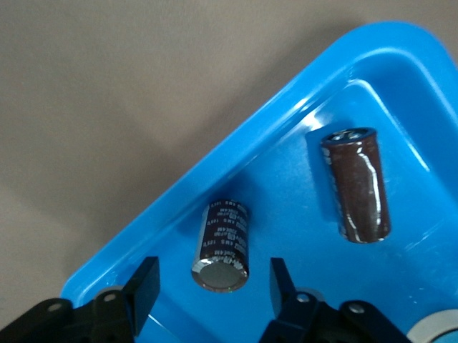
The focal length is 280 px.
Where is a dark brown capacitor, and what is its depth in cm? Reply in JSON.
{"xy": [351, 150], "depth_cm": 14.0}
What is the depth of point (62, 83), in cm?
16.2
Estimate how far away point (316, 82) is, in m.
0.129
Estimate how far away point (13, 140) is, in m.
0.172
